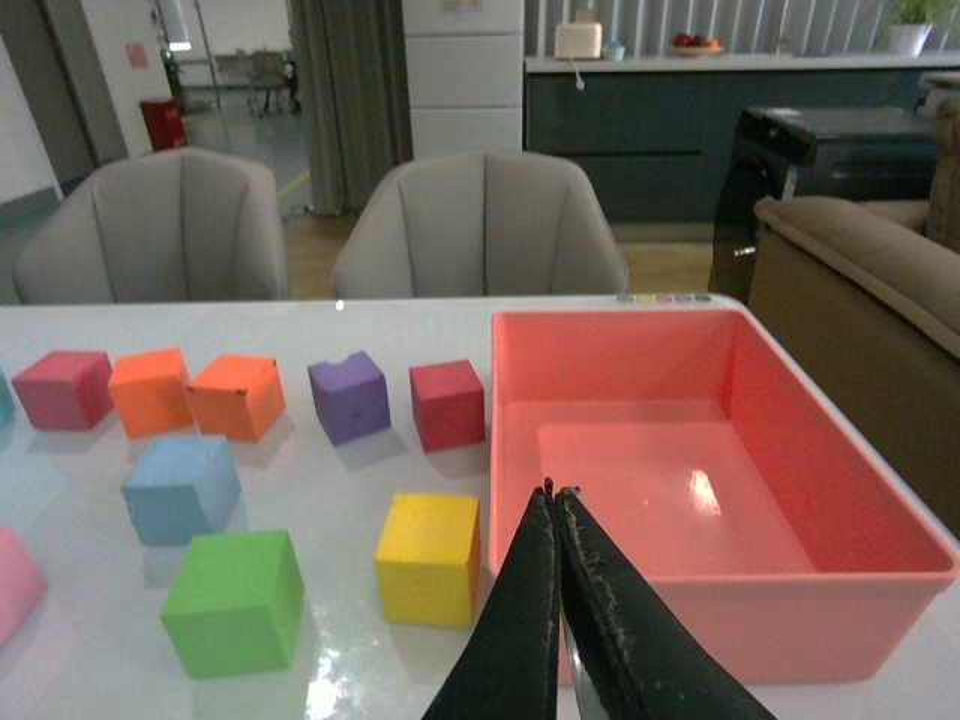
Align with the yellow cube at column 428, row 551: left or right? Left.
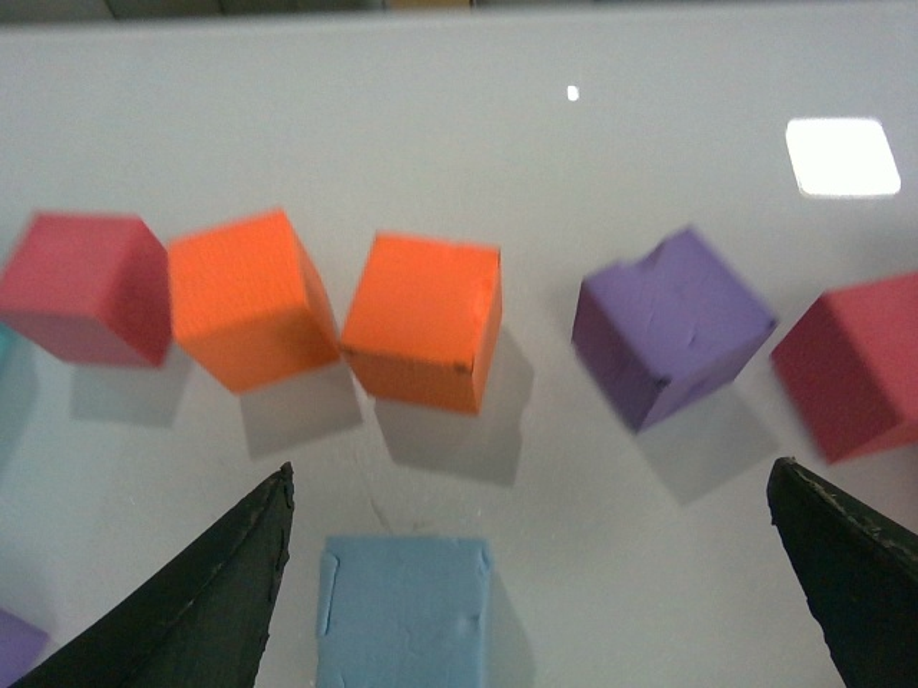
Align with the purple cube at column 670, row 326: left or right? Right.
